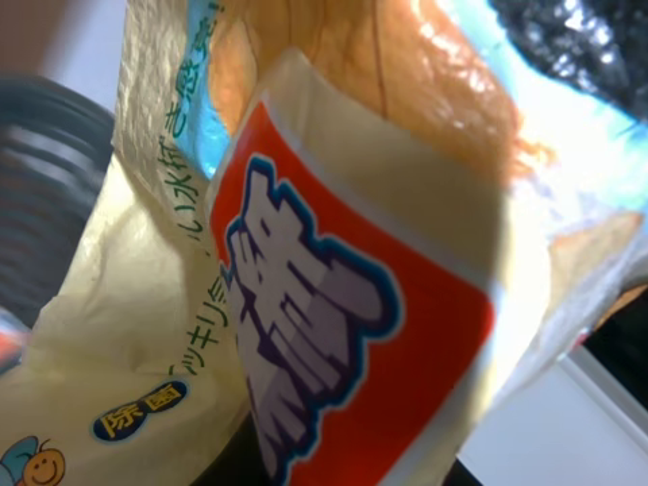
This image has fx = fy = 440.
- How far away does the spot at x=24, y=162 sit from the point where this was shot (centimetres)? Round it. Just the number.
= 34
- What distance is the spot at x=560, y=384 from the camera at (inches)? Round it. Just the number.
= 21
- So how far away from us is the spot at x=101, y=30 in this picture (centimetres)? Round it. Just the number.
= 51
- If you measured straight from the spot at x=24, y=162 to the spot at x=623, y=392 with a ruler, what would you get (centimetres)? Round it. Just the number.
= 68
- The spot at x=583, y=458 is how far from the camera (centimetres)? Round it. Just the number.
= 56
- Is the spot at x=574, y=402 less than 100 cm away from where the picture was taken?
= Yes.
